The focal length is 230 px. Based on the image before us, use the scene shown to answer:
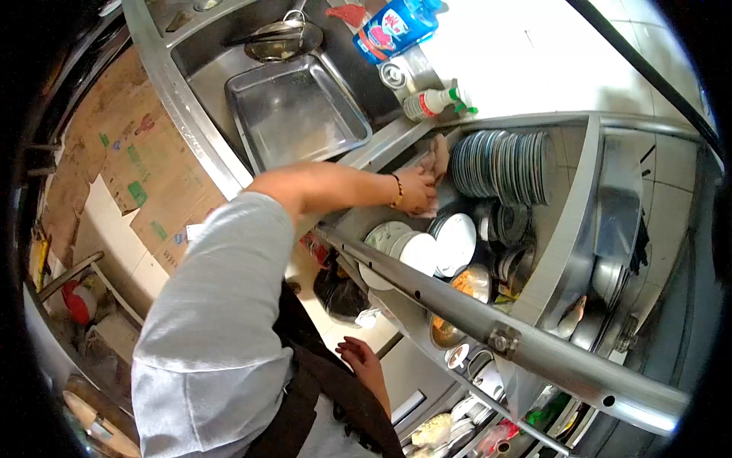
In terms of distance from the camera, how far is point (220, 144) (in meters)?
0.371

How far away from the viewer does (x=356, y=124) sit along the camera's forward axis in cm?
54.9

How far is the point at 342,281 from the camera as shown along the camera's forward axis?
1.104 metres

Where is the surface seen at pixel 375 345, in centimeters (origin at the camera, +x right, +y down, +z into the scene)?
(2.5, 92.9, 175.3)

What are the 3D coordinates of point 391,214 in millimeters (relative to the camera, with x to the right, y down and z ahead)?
(45, -42, 555)

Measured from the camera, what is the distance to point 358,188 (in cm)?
33.6

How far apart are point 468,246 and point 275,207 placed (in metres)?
0.507

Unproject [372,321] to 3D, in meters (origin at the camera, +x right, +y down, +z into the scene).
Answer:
(0.000, 0.412, 1.021)

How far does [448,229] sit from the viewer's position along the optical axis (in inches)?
21.64

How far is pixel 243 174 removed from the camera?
40.7cm

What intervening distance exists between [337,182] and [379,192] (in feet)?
0.324

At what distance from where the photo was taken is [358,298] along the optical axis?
1.046m

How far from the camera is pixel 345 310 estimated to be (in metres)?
1.057

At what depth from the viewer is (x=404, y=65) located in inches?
20.04
